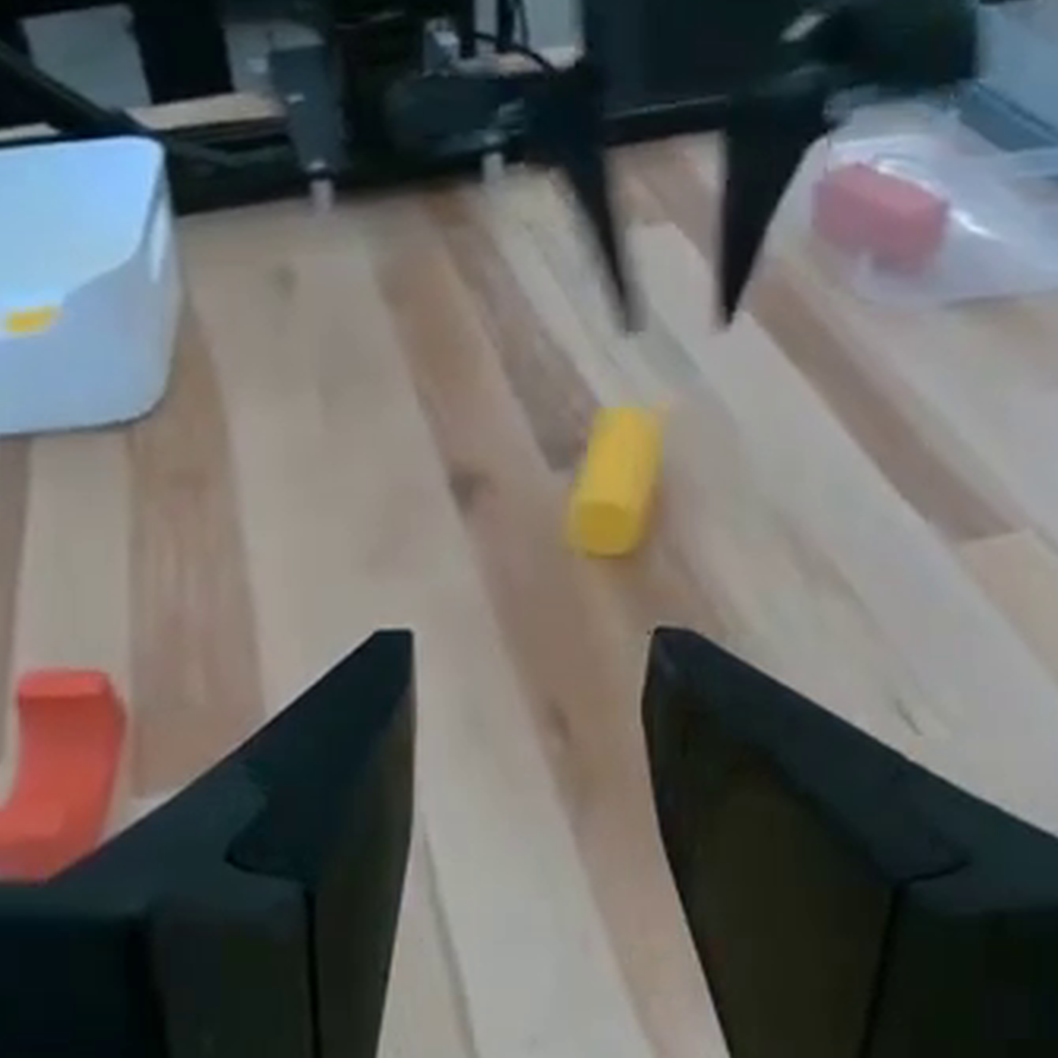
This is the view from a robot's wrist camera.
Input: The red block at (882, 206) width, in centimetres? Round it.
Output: Something like 4 centimetres.
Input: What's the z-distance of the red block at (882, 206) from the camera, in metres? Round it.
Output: 0.49 metres, roughly.
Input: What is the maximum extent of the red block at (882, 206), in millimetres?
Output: I make the red block at (882, 206) about 69 millimetres.
